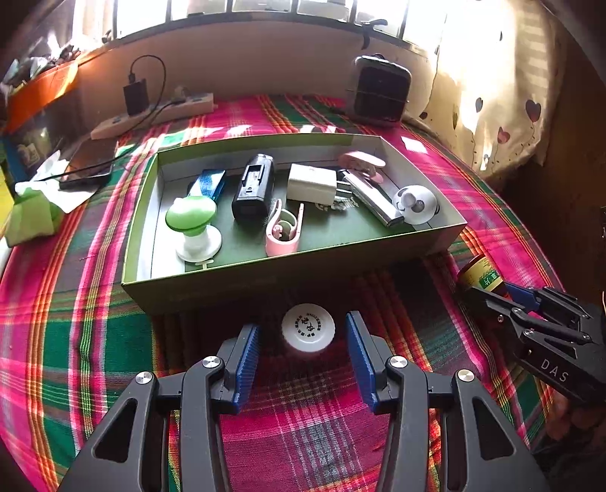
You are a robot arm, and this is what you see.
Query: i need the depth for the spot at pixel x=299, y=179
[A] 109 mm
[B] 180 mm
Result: [B] 180 mm
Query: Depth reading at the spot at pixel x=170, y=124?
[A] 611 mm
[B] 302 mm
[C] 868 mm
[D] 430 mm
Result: [B] 302 mm
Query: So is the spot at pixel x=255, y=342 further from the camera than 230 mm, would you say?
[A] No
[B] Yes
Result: [A] No
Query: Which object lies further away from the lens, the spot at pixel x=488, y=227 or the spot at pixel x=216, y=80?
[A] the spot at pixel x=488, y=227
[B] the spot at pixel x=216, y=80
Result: [B] the spot at pixel x=216, y=80
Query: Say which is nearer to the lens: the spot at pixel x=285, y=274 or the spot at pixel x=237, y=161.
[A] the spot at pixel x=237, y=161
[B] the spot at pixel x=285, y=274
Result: [B] the spot at pixel x=285, y=274
